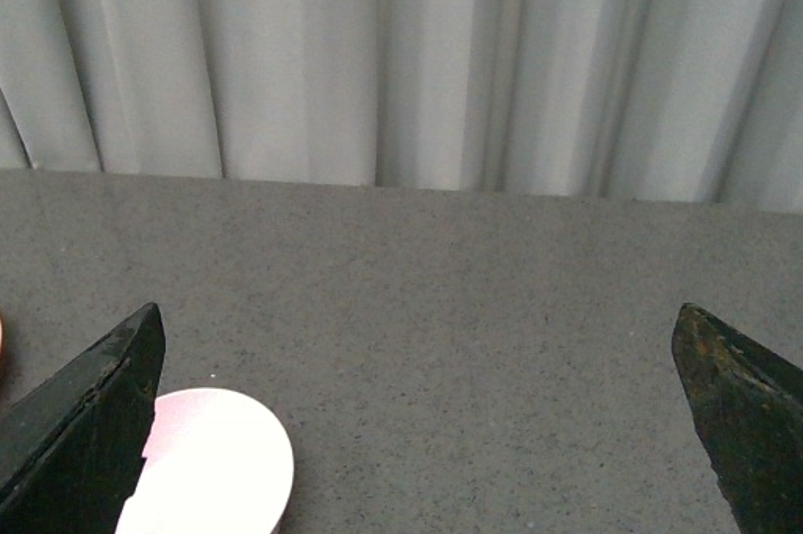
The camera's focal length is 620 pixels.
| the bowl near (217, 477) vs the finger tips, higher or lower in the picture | lower |
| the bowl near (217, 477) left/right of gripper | left |
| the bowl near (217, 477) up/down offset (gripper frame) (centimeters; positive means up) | -28.1 |
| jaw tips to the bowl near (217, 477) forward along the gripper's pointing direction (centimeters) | 16.2 |
